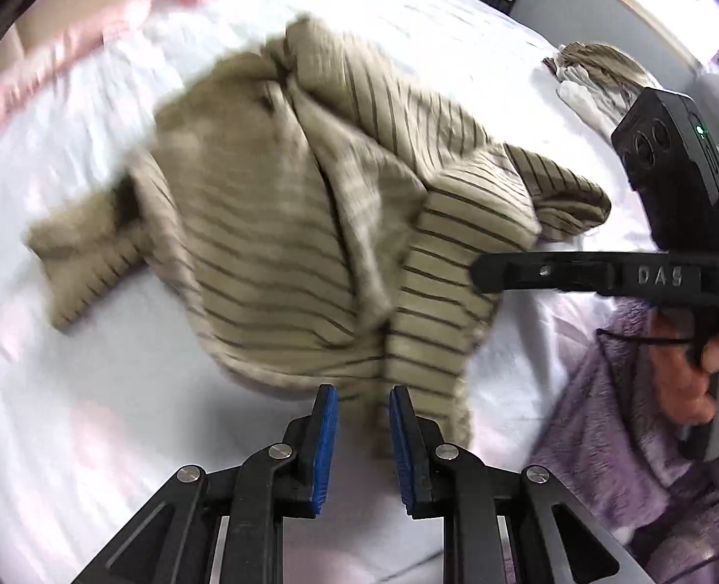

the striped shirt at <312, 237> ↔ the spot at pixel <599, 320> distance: 248 millimetres
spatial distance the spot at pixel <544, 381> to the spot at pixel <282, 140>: 242 millimetres
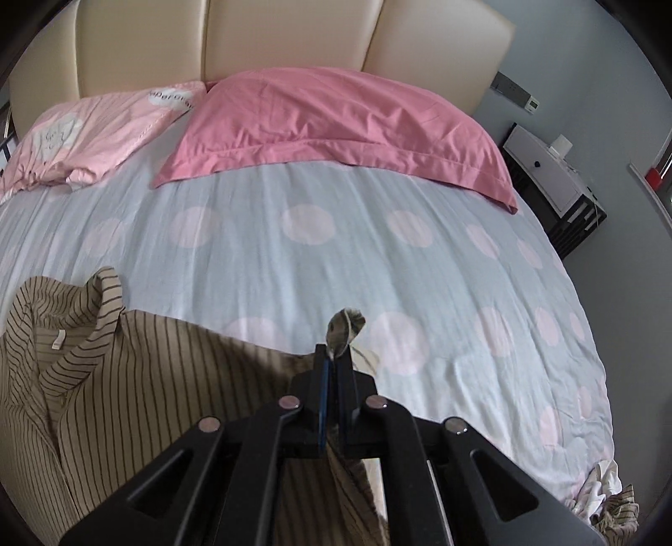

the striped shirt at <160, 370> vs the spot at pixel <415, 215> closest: the striped shirt at <160, 370>
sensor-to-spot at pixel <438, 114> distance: 409 millimetres
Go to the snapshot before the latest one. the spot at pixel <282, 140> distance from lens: 157 millimetres
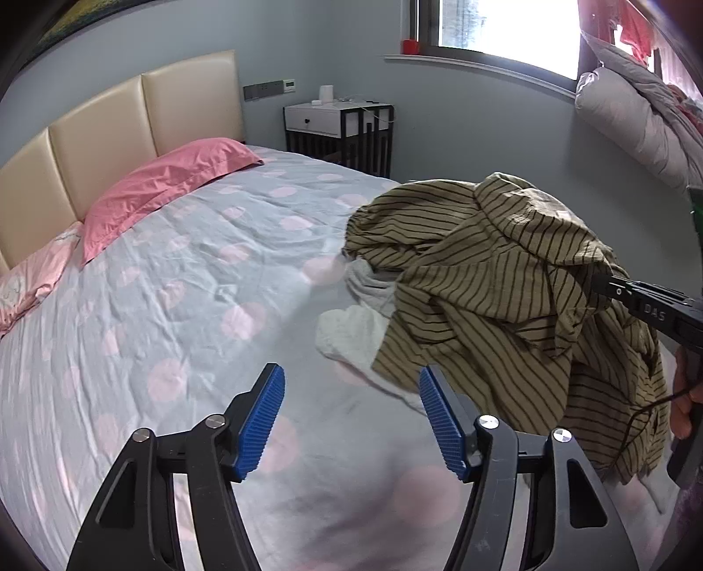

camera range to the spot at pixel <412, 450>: 229 millimetres
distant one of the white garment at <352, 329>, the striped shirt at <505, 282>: the white garment
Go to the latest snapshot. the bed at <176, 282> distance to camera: 408 millimetres
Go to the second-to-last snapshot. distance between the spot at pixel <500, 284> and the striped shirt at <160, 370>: 447 millimetres
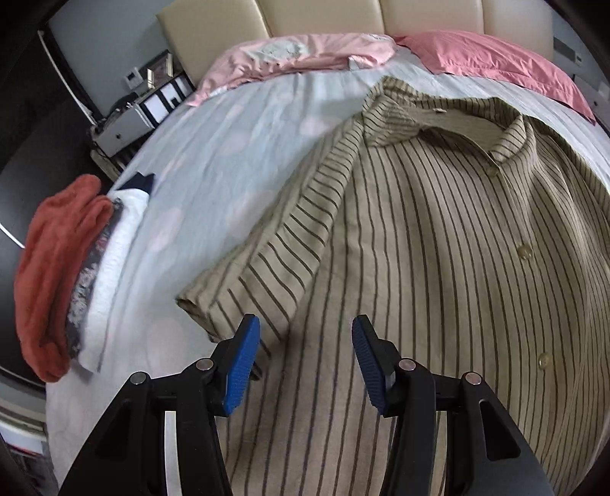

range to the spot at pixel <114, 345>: 214 millimetres
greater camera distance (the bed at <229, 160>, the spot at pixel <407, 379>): the bed at <229, 160>
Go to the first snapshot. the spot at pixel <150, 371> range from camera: 169 millimetres
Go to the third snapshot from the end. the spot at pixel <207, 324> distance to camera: 225 millimetres
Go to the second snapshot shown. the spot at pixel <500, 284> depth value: 343 millimetres
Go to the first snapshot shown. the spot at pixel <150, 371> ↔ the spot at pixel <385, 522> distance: 189 millimetres
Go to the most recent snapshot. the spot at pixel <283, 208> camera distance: 221 millimetres
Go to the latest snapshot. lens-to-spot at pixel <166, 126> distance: 597 millimetres
